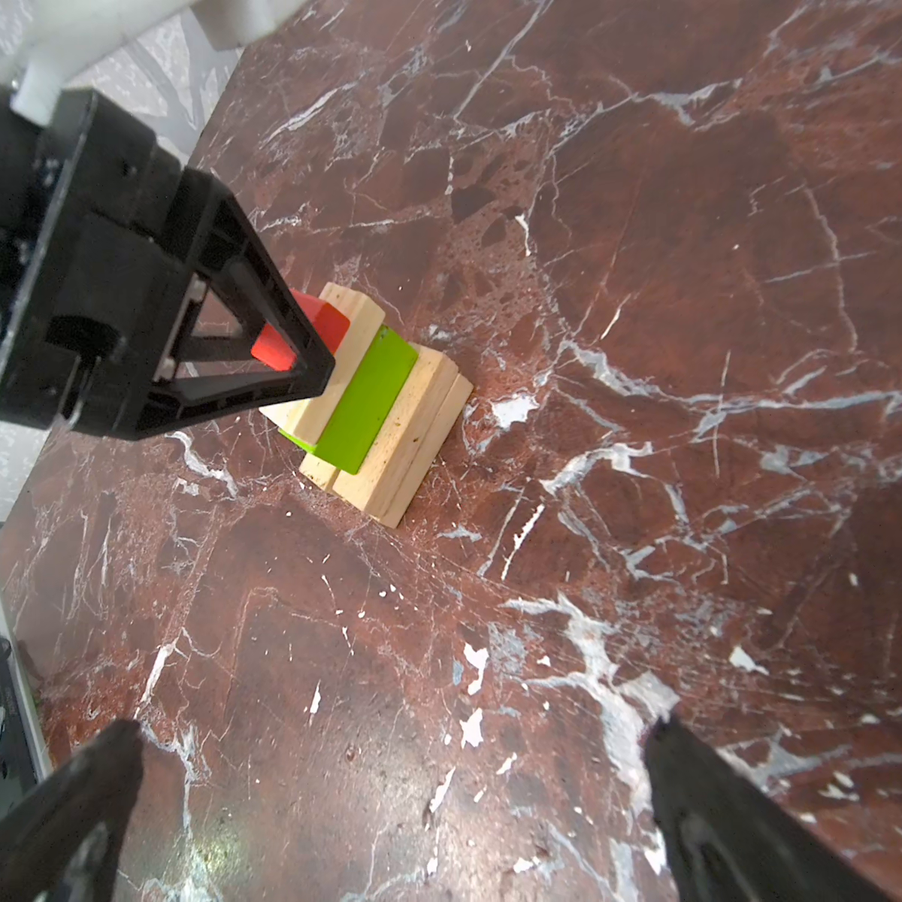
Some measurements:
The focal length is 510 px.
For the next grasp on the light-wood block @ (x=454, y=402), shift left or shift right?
right

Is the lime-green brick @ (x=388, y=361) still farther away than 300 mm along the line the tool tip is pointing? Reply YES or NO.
NO

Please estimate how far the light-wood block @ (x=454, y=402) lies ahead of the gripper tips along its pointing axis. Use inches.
6.4

